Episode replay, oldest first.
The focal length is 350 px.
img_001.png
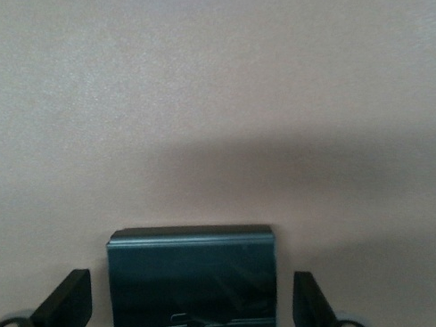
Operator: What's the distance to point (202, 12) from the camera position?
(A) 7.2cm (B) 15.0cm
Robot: B
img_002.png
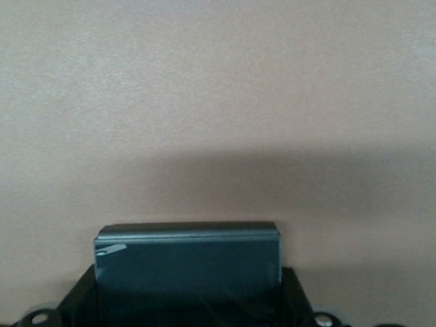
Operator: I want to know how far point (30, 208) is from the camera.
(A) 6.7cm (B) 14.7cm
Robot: B
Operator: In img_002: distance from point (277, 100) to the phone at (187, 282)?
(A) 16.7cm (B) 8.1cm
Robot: B
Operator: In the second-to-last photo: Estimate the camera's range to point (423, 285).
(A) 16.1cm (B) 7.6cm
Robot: A
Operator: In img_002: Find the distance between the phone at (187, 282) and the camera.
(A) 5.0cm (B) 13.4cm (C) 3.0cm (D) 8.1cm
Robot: B
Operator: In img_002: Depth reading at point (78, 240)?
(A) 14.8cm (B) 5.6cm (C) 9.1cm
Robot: A
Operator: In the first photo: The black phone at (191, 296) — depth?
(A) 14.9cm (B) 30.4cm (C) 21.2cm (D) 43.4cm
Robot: A
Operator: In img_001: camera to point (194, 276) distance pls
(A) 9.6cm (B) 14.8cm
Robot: B
